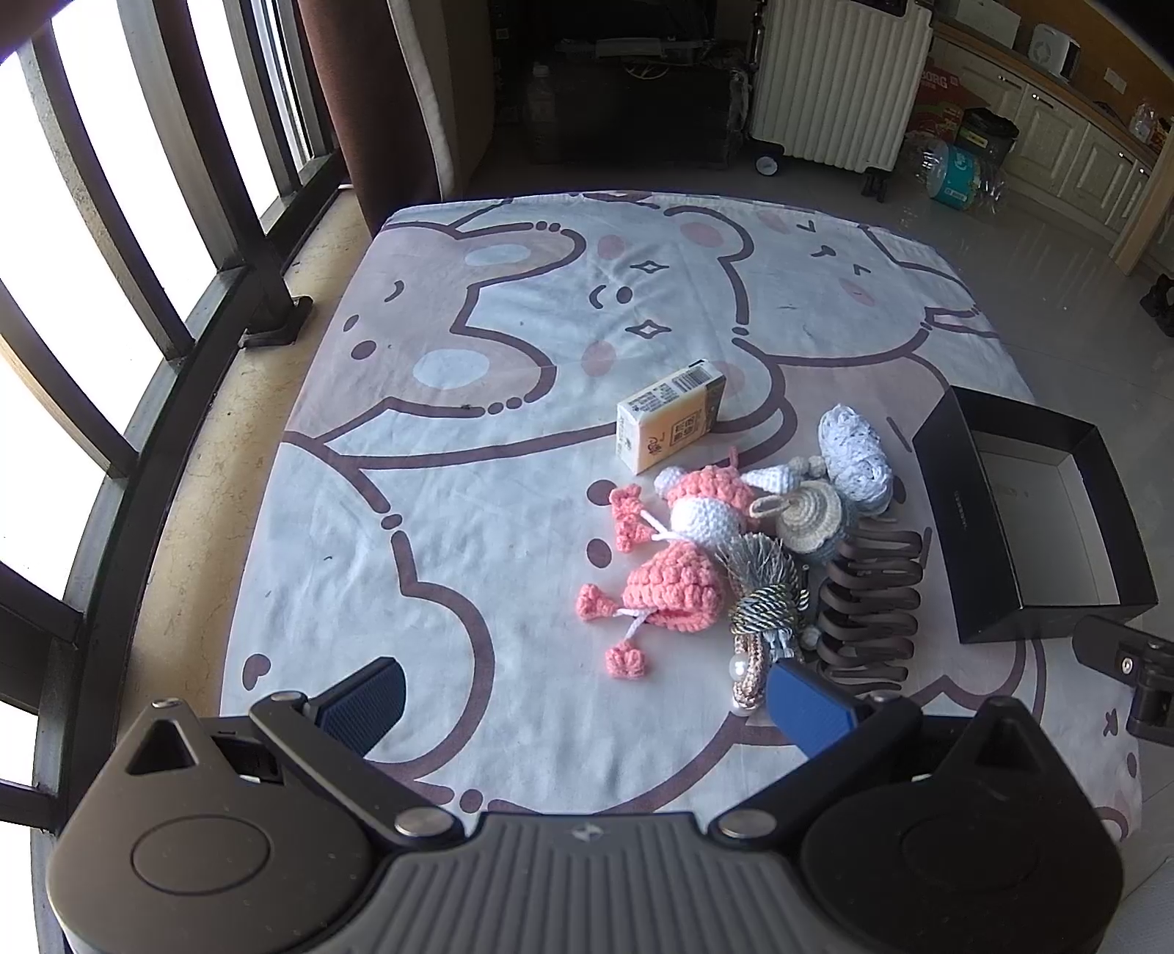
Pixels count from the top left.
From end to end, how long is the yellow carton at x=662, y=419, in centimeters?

8.2 centimeters

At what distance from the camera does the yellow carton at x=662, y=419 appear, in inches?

12.9 inches

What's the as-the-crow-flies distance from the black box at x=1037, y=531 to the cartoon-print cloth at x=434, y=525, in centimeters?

48.0 centimeters

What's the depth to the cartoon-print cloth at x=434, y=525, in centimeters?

35.1 centimeters

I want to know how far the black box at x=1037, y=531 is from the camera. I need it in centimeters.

34.4 centimeters

